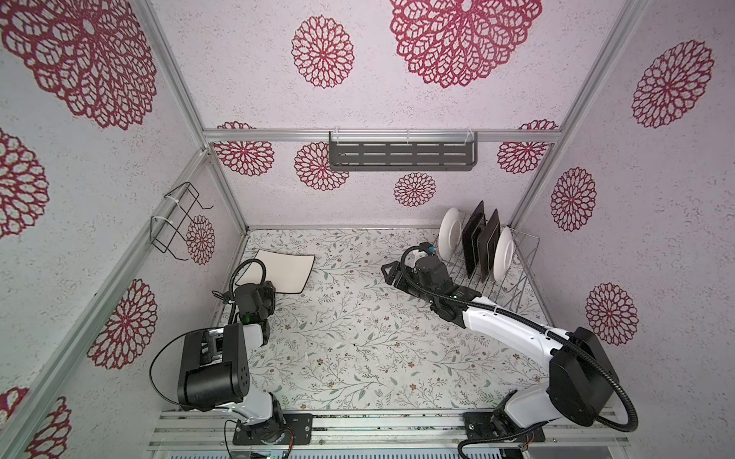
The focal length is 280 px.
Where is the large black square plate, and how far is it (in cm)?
(475, 224), 98.0 cm
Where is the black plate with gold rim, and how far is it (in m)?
(487, 241), 0.932 m
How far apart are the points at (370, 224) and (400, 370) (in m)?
0.645
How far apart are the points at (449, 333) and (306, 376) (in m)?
0.472
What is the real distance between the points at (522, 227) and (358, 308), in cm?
80.5
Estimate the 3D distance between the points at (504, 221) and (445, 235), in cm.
42.4
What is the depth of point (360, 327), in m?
0.950
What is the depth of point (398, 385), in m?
0.832
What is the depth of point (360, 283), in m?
1.060
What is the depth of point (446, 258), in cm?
110.2
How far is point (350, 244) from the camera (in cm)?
117.8
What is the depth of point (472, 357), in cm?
88.9
